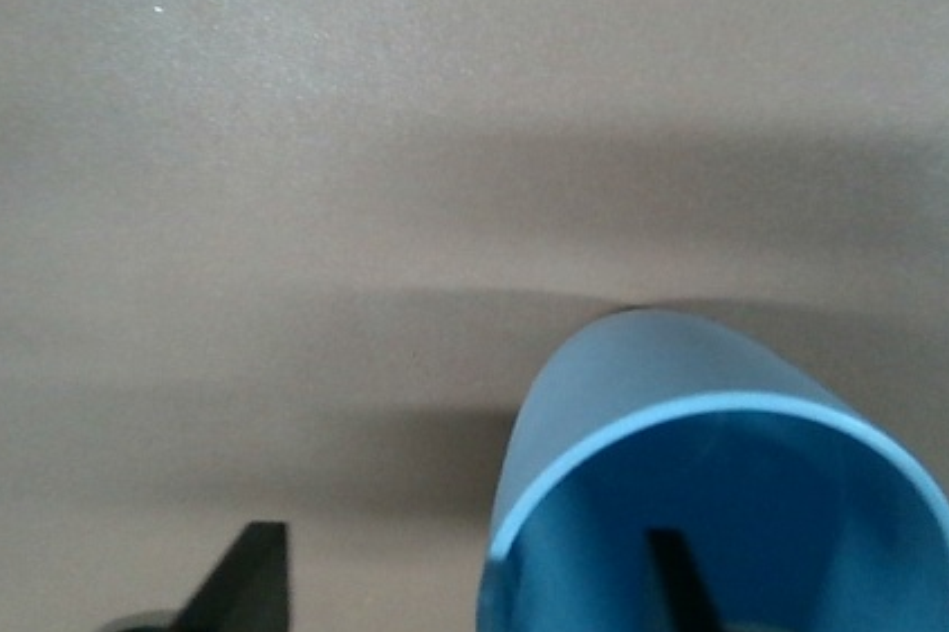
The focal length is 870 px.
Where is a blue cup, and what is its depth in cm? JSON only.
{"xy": [837, 563], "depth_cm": 18.3}
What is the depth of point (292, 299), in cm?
23.5
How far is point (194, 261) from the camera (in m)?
0.233
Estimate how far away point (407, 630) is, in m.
0.256
